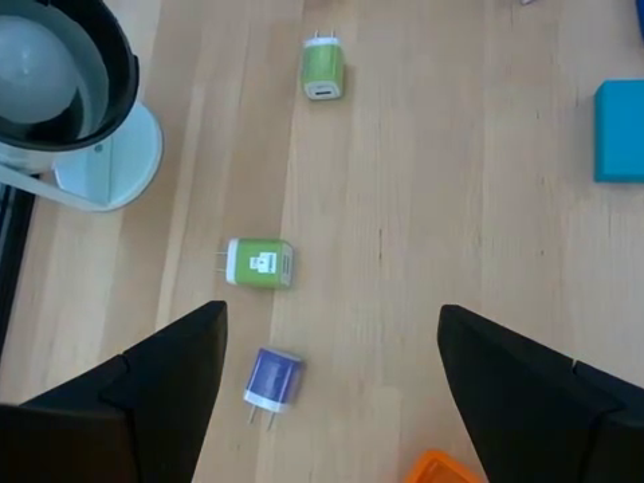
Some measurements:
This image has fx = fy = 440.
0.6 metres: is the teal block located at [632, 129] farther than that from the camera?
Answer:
no
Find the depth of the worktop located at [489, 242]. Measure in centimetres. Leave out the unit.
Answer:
29.4
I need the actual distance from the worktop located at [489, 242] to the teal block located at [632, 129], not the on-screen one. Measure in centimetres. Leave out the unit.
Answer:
10.6
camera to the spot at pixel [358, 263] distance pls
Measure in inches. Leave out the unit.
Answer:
12.1
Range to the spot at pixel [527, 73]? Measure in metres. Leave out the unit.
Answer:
0.313
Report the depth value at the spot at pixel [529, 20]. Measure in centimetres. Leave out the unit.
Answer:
32.2
